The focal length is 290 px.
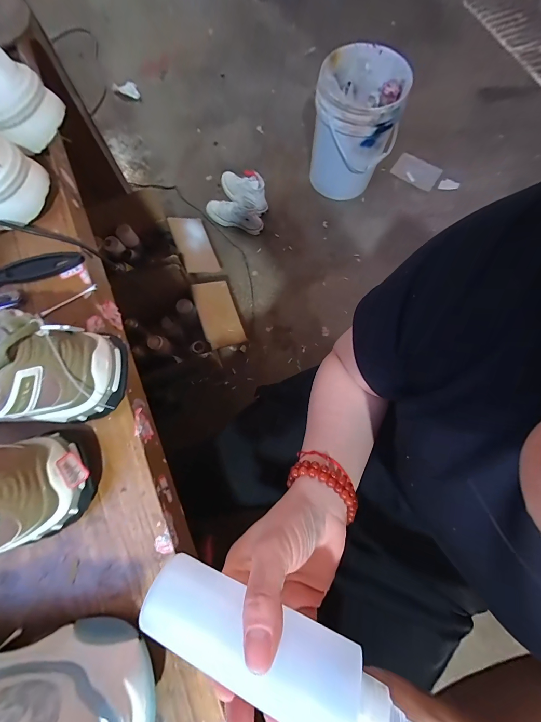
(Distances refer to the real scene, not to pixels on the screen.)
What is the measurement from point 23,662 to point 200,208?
134.9cm

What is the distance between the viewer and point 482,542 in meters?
0.21

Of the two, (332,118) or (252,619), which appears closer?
(252,619)

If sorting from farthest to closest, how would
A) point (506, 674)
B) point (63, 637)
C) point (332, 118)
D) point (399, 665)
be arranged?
point (332, 118) > point (399, 665) > point (506, 674) > point (63, 637)

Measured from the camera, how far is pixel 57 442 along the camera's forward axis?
26.8 centimetres

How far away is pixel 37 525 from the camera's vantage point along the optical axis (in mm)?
240

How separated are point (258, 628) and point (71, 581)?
208 millimetres

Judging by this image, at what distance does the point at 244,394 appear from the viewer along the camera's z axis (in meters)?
1.04

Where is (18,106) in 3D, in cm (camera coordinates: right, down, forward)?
(-29.3, -29.7, 33.8)

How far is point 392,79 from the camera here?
0.95 metres

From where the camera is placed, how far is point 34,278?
0.34 metres

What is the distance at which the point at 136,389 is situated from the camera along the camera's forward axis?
13.67 inches

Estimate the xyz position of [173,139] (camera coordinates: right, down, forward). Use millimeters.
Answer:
(-435, -990, 1296)

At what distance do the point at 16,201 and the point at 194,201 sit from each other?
103.3 cm

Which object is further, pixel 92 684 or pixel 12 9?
pixel 12 9

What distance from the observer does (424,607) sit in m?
0.41

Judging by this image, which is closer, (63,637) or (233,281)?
(63,637)

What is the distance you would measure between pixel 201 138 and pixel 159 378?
112.9 cm

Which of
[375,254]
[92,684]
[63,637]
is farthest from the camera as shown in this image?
[375,254]

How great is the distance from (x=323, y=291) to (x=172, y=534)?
103.8cm

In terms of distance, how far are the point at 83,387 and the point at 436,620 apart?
0.55 m

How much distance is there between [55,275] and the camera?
34.3 centimetres

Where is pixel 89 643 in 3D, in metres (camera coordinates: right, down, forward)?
(-0.144, 0.224, 0.230)
